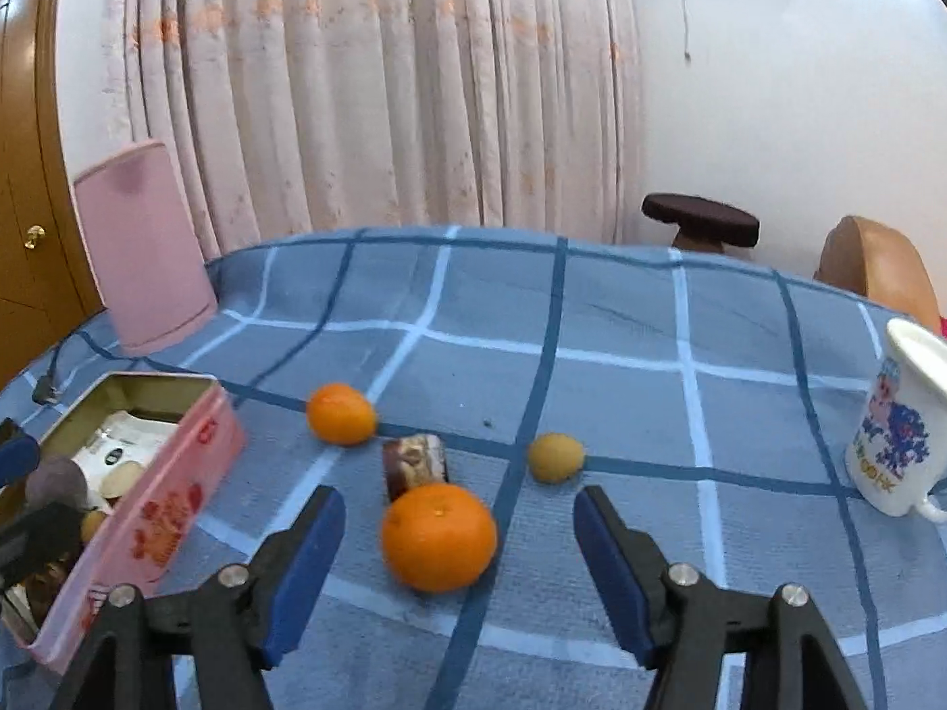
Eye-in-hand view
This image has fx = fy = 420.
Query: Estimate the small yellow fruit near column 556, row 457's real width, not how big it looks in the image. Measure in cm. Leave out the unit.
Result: 2.9
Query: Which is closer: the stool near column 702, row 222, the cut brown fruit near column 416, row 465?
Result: cut brown fruit
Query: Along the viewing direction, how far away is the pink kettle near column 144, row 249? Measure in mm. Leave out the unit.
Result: 324
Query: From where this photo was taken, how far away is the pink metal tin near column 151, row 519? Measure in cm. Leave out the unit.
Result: 15.9
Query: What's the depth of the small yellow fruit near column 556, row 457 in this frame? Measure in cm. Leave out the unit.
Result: 19.8
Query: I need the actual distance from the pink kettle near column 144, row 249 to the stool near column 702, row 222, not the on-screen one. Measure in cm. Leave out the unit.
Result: 197.6
